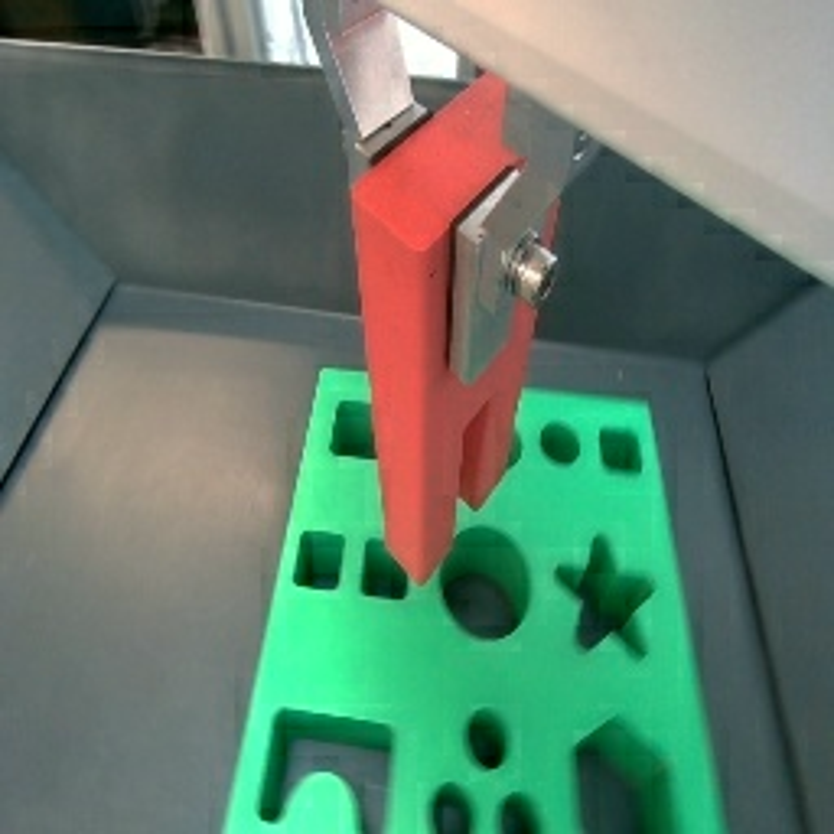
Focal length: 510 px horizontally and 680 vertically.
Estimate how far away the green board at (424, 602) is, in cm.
28.3
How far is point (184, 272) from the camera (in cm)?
45.7
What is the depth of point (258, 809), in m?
0.237
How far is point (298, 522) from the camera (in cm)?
30.4
